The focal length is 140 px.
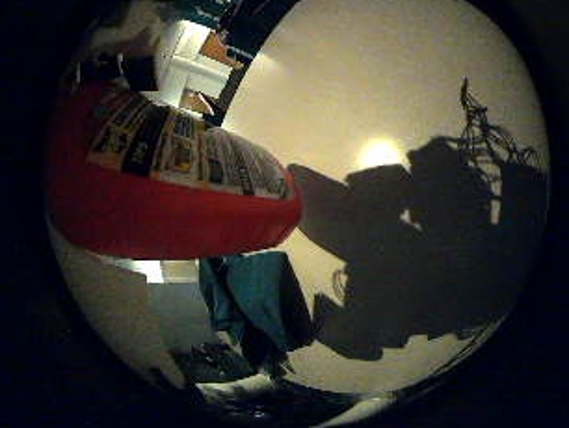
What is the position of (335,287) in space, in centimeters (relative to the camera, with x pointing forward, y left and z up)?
(12.0, -4.4, -6.9)

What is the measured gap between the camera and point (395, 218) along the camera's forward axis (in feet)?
0.263

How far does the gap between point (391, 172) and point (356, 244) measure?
6.1 centimetres

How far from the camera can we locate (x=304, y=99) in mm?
136

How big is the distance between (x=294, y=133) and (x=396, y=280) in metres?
0.179

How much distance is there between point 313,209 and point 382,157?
0.077 metres

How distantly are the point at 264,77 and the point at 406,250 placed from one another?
392 millimetres

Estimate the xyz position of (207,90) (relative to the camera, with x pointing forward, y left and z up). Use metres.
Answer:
(3.650, 3.248, 4.540)

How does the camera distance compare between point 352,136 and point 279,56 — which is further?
point 279,56

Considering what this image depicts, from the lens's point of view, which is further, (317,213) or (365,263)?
(317,213)

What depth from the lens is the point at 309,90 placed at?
0.418ft

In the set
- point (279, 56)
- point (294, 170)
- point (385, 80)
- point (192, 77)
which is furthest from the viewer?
point (192, 77)

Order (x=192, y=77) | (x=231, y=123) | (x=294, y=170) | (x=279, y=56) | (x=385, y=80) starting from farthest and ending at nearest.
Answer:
(x=192, y=77), (x=231, y=123), (x=279, y=56), (x=294, y=170), (x=385, y=80)

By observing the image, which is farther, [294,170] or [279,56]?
[279,56]

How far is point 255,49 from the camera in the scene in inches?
44.94

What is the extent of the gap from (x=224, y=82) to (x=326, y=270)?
667.7 cm

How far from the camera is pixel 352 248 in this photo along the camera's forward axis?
0.107m

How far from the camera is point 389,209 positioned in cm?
8.2

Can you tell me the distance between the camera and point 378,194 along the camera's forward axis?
3.45 inches

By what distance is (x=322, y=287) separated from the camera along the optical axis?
0.131 meters

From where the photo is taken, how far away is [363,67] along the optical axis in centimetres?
7.2

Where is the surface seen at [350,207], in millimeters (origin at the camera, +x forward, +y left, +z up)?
(106, -53, 3)

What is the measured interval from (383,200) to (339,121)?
8.2cm
